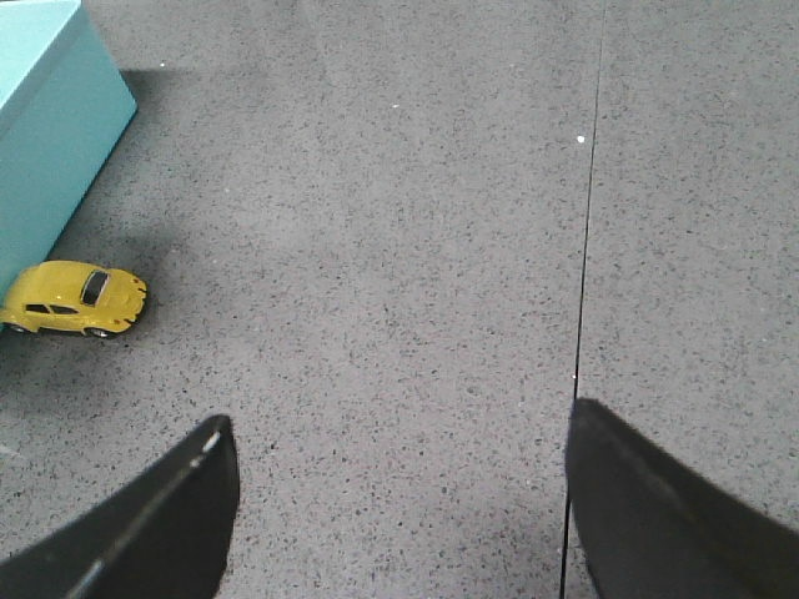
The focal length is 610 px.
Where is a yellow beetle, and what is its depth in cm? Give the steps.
Position in the image: (84, 298)
Opposite edges: (71, 330), (76, 263)
Span in pixels = √((76 − 71)² + (330 − 263)²) = 67 px
Physical span ≈ 4.5 cm
Distance = focal length × physical span ÷ span in pixels = 610 × 4.5 ÷ 67 = 41.0 cm
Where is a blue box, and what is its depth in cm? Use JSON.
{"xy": [68, 105], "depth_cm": 47.5}
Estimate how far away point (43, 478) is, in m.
0.375
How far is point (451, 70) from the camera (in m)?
0.506
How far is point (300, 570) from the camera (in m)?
0.316
